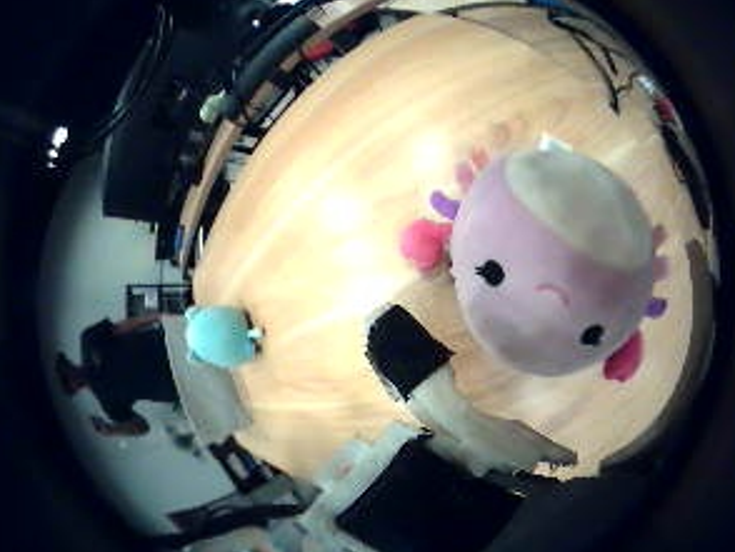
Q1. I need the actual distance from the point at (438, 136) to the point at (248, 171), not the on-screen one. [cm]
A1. 42.3

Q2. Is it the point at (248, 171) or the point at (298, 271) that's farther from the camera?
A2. point at (248, 171)

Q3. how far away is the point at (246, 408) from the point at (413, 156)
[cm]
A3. 62.6

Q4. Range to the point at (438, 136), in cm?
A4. 14.8

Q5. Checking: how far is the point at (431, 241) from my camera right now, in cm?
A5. 11.8

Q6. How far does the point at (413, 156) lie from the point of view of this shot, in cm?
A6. 16.2

